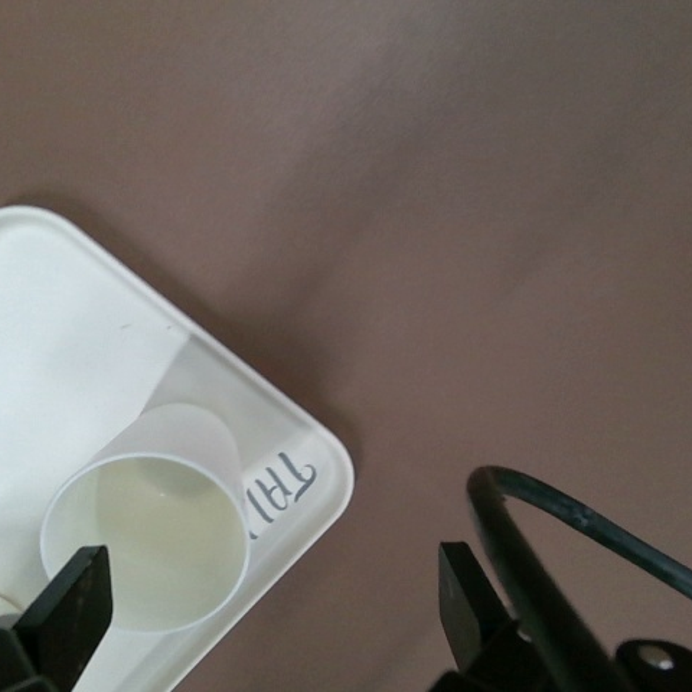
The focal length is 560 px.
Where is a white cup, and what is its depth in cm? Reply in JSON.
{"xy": [157, 498], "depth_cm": 28.9}
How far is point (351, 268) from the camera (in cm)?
26.9
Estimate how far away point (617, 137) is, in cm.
26.1
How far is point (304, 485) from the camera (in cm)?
29.2
